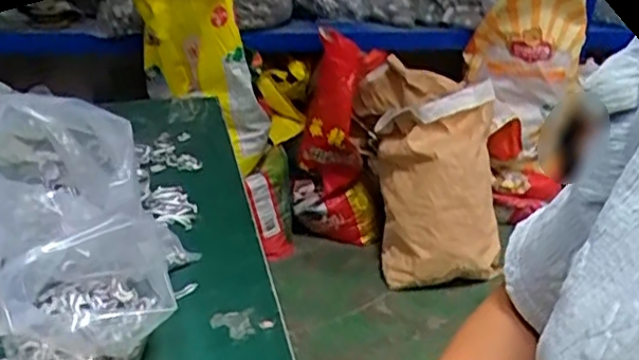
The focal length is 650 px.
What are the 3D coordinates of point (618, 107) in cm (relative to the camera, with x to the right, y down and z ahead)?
(13.1, -3.2, 28.3)

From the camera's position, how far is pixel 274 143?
1861 millimetres

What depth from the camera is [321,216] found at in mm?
1923

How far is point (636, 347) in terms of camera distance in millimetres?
205

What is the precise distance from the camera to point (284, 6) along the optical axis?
1786 millimetres

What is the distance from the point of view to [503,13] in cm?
184.5

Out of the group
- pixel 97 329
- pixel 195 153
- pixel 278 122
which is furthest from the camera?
pixel 278 122

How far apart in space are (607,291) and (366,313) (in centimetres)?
143.8

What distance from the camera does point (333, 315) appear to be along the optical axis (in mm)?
1607

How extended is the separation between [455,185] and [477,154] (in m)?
0.101

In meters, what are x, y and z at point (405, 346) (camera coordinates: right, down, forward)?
(0.205, 0.397, 1.540)

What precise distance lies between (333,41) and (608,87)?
4.729 ft

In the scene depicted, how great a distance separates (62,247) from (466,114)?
139.7 centimetres

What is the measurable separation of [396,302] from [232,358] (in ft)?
4.273

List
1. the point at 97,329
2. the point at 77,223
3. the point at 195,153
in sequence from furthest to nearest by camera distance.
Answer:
the point at 195,153 > the point at 77,223 > the point at 97,329

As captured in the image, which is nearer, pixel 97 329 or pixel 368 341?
pixel 97 329

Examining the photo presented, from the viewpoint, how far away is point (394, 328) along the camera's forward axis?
1.595m

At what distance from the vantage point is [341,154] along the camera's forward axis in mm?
1816

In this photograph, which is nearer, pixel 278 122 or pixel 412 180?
pixel 412 180

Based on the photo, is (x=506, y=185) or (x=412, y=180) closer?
(x=412, y=180)

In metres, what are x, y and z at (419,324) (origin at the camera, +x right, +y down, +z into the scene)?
(0.250, 0.361, 1.618)

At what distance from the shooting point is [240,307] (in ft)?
1.639

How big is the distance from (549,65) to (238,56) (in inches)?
36.61
